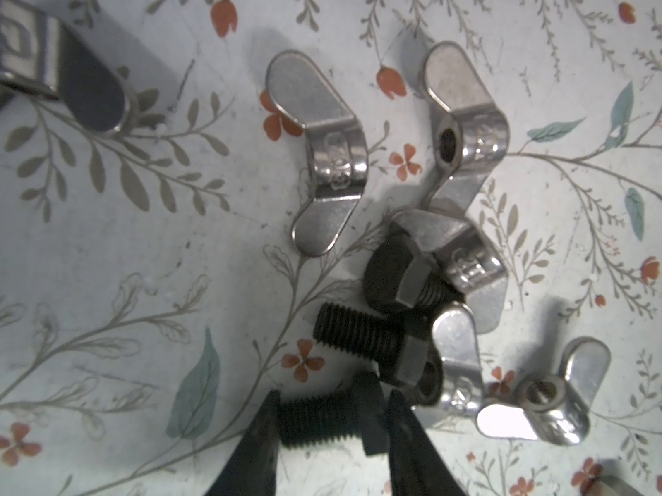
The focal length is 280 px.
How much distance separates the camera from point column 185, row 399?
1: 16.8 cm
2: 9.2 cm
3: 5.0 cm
2
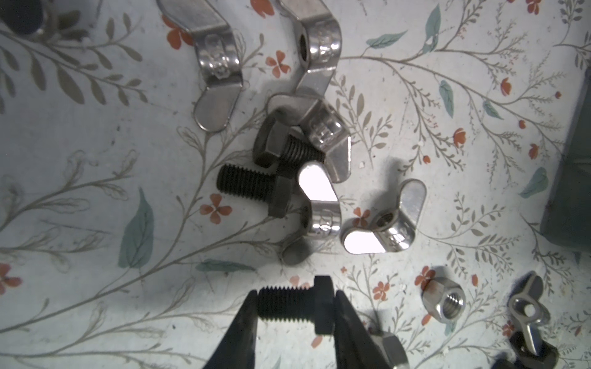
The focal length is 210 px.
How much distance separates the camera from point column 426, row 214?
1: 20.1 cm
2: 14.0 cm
2
